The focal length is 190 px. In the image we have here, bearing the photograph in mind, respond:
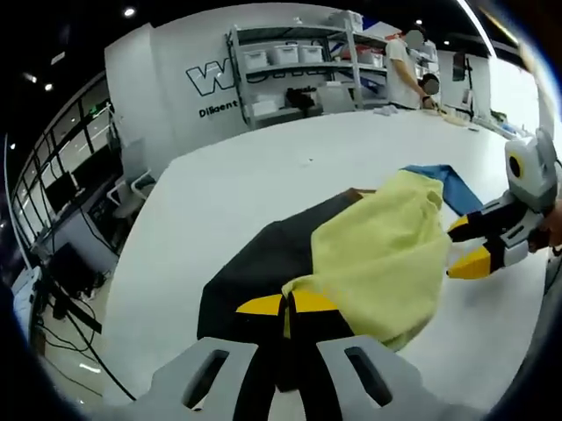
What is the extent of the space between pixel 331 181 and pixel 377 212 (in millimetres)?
160

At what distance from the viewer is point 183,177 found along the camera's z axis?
53.2 cm

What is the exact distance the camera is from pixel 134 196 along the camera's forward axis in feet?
4.536

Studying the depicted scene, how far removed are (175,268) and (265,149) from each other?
461mm

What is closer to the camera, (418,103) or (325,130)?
(325,130)

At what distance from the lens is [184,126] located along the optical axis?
2006 mm

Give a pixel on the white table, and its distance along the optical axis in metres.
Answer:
[263, 175], 0.417 metres

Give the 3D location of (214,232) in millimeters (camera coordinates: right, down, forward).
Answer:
(-112, 36, 280)

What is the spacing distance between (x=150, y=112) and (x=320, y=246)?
248.3 cm

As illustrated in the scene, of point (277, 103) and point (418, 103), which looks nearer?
point (418, 103)

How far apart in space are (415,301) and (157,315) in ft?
0.897

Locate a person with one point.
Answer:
(404, 70)

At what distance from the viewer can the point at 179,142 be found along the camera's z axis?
204.9cm

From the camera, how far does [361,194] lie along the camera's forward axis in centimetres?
28.5

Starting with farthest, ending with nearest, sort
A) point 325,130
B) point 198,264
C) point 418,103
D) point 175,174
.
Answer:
point 418,103
point 325,130
point 175,174
point 198,264

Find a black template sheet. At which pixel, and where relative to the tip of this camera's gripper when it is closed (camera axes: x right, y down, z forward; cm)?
(255,263), offset (-3.2, 1.1, 8.3)

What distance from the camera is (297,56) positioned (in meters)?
1.586

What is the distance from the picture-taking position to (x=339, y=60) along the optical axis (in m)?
1.854

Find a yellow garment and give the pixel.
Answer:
(386,254)

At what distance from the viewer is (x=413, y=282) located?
0.363 feet

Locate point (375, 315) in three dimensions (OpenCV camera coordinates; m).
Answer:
(0.058, 0.068, 0.096)
